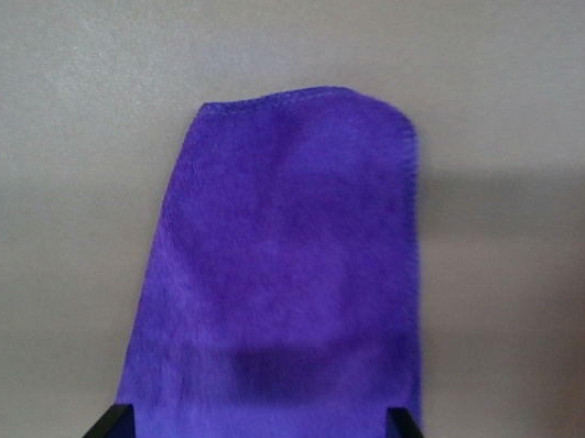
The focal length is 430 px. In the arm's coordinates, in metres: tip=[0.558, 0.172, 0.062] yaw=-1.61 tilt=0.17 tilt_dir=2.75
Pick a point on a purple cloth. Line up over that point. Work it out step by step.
Purple cloth: pixel (273, 349)
Spot straight below the gripper: (276, 348)
Error right in the image ≈ -0.002 m
Error up in the image ≈ -0.001 m
Image right, in the arm's axes = (cos(yaw), sin(yaw)) = (cos(-1.61), sin(-1.61)) = (-0.039, -0.999)
Image up, in the arm's axes = (-sin(yaw), cos(yaw)) = (0.999, -0.039)
Move = error right × image right + error up × image up = -0.002 × (-0.039, -0.999) + (-0.001) × (0.999, -0.039) = (-0.001, 0.002) m
New position = tip + move = (0.558, 0.172) + (-0.001, 0.002) = (0.557, 0.174) m
Distance to move = √((-0.001)² + 0.002²) = 0.002 m
Already lined up (within 0.02 m)? 0.002 < 0.02, so yes
